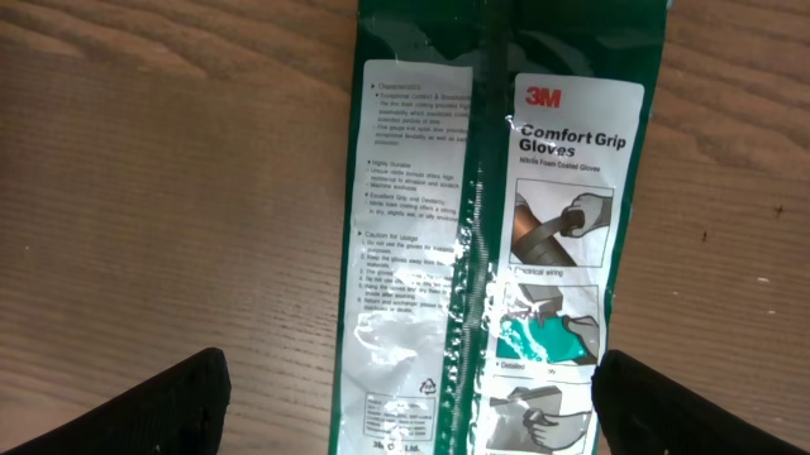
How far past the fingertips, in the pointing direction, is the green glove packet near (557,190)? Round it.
10 cm
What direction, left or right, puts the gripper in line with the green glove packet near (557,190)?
right
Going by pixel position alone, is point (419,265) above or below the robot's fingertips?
above
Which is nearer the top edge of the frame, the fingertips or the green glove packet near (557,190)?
the green glove packet near (557,190)
